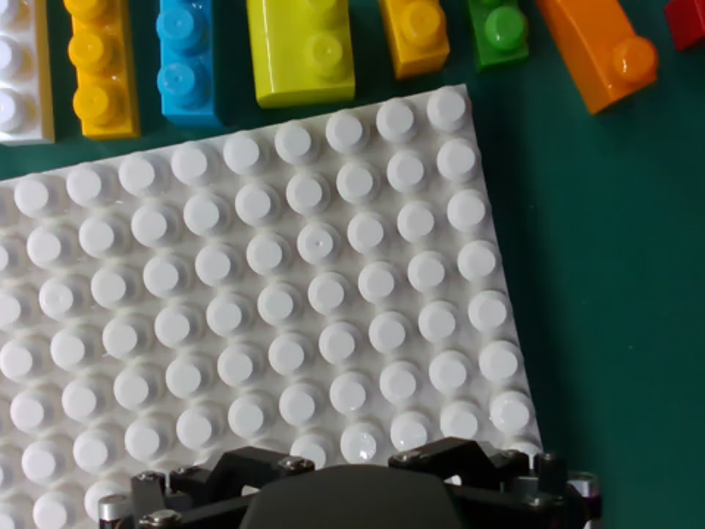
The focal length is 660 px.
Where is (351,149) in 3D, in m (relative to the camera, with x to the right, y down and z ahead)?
(0.000, -0.071, 0.408)

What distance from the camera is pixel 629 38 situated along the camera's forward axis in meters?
0.40

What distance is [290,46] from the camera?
40.9cm

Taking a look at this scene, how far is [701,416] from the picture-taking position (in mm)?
451

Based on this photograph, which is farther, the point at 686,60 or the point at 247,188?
the point at 686,60

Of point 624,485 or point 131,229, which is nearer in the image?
point 131,229

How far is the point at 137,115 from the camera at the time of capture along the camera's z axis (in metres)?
0.44

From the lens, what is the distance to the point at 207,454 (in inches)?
16.31

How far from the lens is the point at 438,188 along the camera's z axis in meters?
0.41

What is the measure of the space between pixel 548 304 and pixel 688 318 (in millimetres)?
95

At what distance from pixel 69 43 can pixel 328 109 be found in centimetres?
17.7

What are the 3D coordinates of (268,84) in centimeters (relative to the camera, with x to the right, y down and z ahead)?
(-5.2, -11.1, 41.3)

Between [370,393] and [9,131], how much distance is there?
277 mm

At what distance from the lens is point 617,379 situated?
45.0cm

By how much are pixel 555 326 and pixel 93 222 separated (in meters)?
0.31

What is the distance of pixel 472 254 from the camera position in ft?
1.34

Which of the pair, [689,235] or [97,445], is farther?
[689,235]

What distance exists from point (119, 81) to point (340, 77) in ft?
0.47

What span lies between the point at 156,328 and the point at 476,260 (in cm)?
20.2

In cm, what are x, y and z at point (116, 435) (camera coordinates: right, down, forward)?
(-14.7, 10.6, 41.4)

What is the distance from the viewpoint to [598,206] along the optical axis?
1.475 feet
